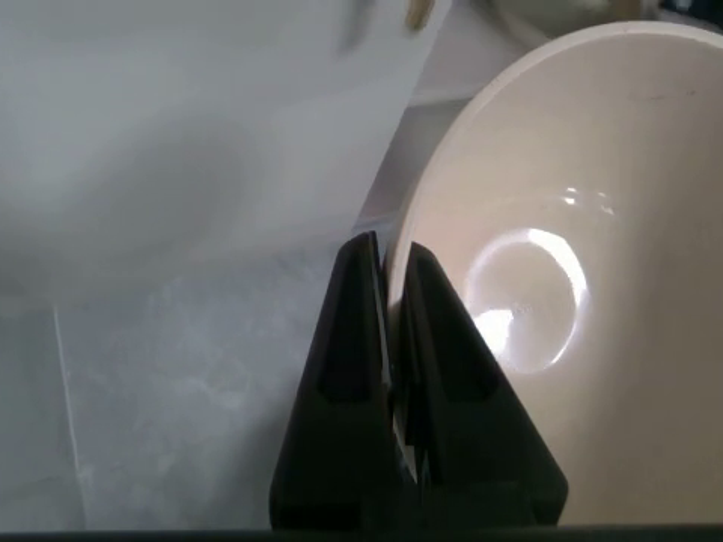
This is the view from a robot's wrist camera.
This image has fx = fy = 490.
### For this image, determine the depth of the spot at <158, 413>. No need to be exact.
67 cm.

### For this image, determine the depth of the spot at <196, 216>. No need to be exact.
41 cm.

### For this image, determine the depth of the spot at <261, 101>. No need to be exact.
27 cm.

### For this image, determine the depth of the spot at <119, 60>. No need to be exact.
20 cm.

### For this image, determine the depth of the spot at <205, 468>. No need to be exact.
67 cm.

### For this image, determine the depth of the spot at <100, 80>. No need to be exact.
21 cm.

